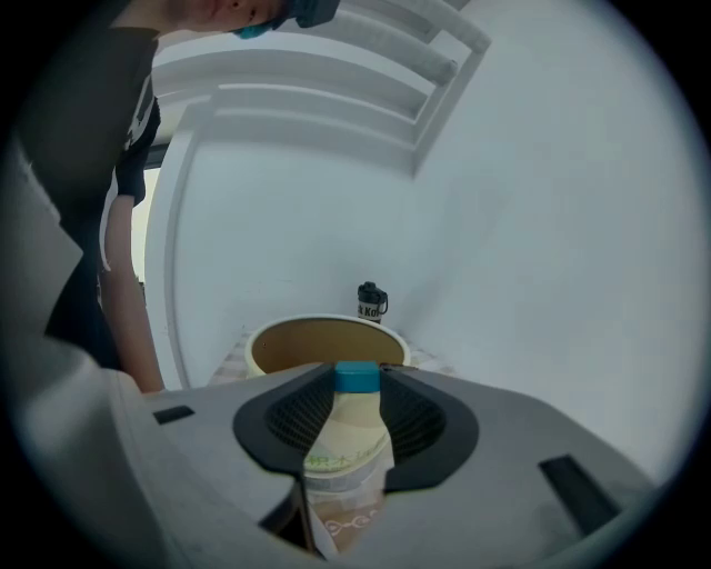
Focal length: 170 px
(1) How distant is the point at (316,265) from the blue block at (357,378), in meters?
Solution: approx 0.535 meters
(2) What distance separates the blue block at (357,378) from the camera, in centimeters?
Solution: 10.6 centimeters from the camera.
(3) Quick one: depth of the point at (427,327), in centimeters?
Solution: Its depth is about 54.8 centimeters.
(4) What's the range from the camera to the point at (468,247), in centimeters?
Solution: About 42.1 centimeters from the camera.
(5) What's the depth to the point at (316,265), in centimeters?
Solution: 60.4 centimeters or so.
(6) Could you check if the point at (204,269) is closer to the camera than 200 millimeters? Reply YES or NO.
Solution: NO.
